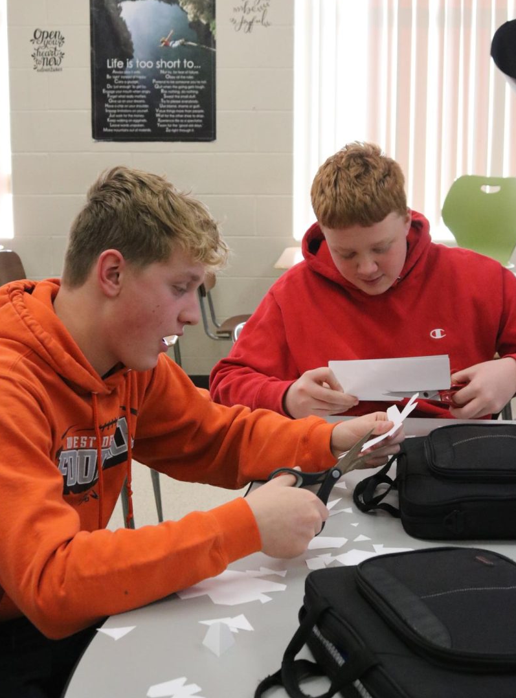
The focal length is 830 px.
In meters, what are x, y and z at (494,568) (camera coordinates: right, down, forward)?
(0.24, 0.22, 0.85)

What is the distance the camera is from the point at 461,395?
154cm

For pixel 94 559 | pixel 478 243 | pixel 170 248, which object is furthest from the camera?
pixel 478 243

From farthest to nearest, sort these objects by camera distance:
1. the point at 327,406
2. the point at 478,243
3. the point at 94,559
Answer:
the point at 478,243, the point at 327,406, the point at 94,559

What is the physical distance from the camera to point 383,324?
184 centimetres

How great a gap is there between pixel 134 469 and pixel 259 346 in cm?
204

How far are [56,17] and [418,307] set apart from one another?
351 centimetres

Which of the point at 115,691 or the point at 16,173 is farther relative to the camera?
the point at 16,173

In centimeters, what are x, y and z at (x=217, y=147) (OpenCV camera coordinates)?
(-22, -112, 461)

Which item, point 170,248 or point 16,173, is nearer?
point 170,248

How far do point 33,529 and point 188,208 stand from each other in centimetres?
54

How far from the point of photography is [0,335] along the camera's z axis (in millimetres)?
1122

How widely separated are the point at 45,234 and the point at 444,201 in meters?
2.24

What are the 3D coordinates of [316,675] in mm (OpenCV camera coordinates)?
(54, 302, 764)

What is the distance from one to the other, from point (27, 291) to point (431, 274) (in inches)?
37.7

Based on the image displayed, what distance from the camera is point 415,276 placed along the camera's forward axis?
185 centimetres

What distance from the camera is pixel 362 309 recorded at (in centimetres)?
185

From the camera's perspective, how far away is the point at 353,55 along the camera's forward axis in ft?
15.0

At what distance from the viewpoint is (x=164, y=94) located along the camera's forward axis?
4573 mm

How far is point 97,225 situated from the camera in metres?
1.21

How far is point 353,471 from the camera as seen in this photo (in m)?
1.37

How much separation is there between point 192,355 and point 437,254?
305 cm

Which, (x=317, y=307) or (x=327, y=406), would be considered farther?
(x=317, y=307)
